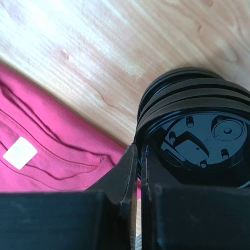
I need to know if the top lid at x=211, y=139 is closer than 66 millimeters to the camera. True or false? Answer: false
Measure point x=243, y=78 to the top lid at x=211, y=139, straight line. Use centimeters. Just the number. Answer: 9.3
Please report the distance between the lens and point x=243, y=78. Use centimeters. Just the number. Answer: 19.6
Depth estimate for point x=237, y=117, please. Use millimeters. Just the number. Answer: 115
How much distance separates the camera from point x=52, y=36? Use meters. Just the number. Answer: 0.205
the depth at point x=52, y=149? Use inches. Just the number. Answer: 10.0
